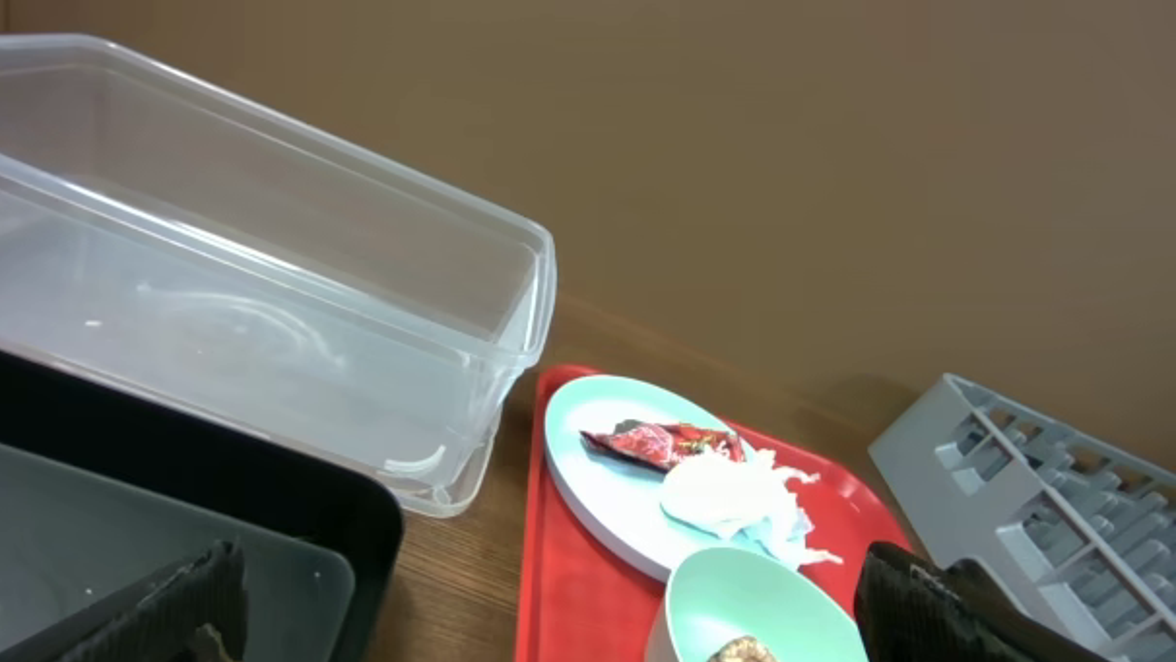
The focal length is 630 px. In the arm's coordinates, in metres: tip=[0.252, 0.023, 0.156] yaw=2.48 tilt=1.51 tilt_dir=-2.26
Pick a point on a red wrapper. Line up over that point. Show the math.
Red wrapper: at (656, 445)
Going straight down, the gripper lands: below the picture
Offset right in the picture ~ 0.144 m
Offset up in the picture ~ 0.278 m
Picture right, in the arm's axes = (cos(yaw), sin(yaw)) = (cos(2.48), sin(2.48)) = (-0.789, 0.614)
Picture up, in the arm's axes = (-sin(yaw), cos(yaw)) = (-0.614, -0.789)
Move = offset right * picture right + offset up * picture up = 0.144 * (-0.789, 0.614) + 0.278 * (-0.614, -0.789) = (-0.284, -0.131) m
Target = tip + move = (0.252, 0.023) + (-0.284, -0.131) = (-0.032, -0.108) m
Distance to move = sqrt((-0.284)**2 + (-0.131)**2) = 0.313 m
Lined up before the move (within 0.02 m)? 0.313 >= 0.02, so no
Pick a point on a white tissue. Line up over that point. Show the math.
White tissue: at (724, 496)
Going straight down, the gripper lands: below the picture
Offset right in the picture ~ 0.194 m
Offset up in the picture ~ 0.254 m
Picture right, in the arm's axes = (cos(yaw), sin(yaw)) = (cos(2.48), sin(2.48)) = (-0.789, 0.614)
Picture up, in the arm's axes = (-sin(yaw), cos(yaw)) = (-0.614, -0.789)
Move = offset right * picture right + offset up * picture up = 0.194 * (-0.789, 0.614) + 0.254 * (-0.614, -0.789) = (-0.309, -0.081) m
Target = tip + move = (0.252, 0.023) + (-0.309, -0.081) = (-0.057, -0.058) m
Distance to move = sqrt((-0.309)**2 + (-0.081)**2) = 0.319 m
Lined up before the move (within 0.02 m)? 0.319 >= 0.02, so no
